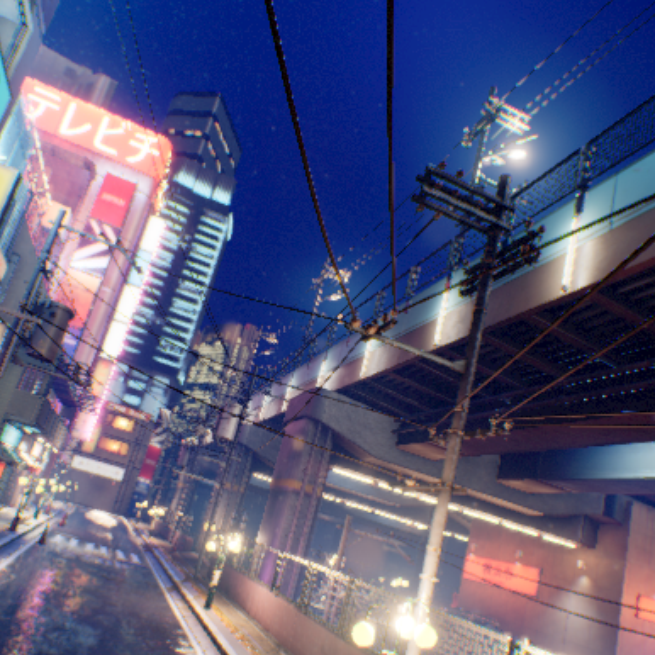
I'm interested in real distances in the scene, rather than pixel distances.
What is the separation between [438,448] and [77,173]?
1514 inches

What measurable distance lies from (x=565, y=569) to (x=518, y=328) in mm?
21008

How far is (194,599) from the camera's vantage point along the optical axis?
53.6 feet

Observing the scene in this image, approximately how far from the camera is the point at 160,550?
96.4ft

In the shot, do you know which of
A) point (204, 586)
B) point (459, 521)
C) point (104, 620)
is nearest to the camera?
point (104, 620)

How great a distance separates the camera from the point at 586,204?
43.7 feet

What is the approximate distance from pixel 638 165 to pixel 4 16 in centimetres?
1347

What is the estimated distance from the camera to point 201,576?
75.6 ft

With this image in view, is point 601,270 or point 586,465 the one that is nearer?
point 601,270

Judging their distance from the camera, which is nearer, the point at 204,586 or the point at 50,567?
the point at 50,567

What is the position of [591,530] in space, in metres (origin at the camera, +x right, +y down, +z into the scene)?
(13.66, 10.83, 29.00)

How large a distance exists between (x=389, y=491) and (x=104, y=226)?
3080 centimetres

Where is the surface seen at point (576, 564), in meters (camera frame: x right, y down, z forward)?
(13.15, 12.85, 29.28)

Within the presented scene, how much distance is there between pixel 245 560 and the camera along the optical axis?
55.0 metres

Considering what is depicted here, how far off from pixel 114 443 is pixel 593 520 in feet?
175

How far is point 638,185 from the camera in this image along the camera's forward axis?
12050 millimetres

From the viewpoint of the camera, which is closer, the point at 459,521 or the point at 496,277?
the point at 496,277

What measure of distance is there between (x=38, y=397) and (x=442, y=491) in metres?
17.9

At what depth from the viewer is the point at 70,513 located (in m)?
41.1

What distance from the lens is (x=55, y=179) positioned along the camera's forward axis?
44519 millimetres

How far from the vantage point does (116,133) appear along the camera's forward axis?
156ft

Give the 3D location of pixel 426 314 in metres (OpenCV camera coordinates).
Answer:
(3.13, -0.27, 18.46)

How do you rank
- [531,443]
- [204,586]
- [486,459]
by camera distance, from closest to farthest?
[531,443] → [204,586] → [486,459]
